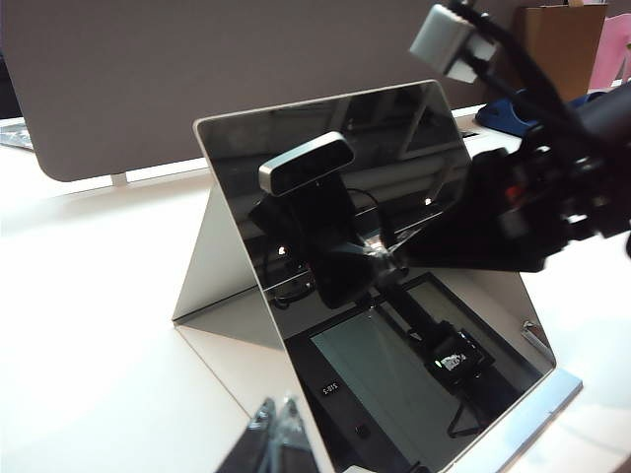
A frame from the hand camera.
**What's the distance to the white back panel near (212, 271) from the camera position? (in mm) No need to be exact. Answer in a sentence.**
The white back panel near (212, 271) is at a depth of 343 mm.

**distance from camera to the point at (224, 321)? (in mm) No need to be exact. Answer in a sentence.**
The photo places the point at (224, 321) at a depth of 393 mm.

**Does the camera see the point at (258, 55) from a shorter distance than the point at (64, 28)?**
No.

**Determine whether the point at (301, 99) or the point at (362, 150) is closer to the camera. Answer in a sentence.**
Depth-wise, of the point at (301, 99) and the point at (362, 150), the nearer is the point at (362, 150).

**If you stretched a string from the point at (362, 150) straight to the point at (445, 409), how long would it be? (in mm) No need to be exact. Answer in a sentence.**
distance from the point at (362, 150) to the point at (445, 409) is roughly 175 mm

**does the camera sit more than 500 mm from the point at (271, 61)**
Yes.

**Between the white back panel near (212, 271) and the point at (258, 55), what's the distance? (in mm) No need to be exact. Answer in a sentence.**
Measured in 3D, the distance from the white back panel near (212, 271) to the point at (258, 55) is 505 mm.

